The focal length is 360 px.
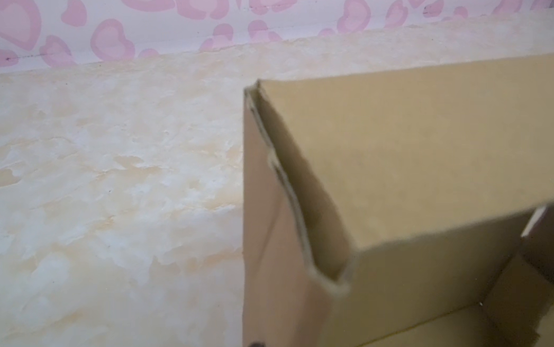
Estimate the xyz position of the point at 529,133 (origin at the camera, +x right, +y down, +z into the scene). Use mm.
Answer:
(58, -9, 82)

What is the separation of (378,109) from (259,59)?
425mm

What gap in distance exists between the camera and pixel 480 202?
64 mm

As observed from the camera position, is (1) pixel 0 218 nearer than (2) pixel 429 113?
No

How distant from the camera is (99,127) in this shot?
371 mm

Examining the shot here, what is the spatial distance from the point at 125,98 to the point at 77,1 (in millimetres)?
170

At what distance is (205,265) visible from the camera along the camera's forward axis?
9.87 inches

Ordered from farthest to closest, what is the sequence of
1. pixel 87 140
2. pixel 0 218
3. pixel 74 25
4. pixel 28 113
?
pixel 74 25 → pixel 28 113 → pixel 87 140 → pixel 0 218

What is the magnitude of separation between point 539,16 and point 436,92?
2.249 ft

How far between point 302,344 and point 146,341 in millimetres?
184

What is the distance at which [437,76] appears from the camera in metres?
0.102

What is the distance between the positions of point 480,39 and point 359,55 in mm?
197

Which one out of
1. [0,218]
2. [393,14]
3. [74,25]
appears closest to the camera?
[0,218]

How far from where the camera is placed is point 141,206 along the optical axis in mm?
291

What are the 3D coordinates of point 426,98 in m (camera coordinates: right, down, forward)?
(0.038, -0.018, 0.091)

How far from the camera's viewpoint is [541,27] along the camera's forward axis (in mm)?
564

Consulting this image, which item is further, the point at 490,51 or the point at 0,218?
the point at 490,51

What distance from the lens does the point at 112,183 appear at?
0.311 metres

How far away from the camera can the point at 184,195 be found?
30.1cm

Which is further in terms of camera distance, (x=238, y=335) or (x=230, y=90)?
(x=230, y=90)

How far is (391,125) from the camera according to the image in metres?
0.080

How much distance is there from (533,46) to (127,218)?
58.2 centimetres

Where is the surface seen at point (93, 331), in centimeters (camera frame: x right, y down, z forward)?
(-11.2, 9.0, 21.8)
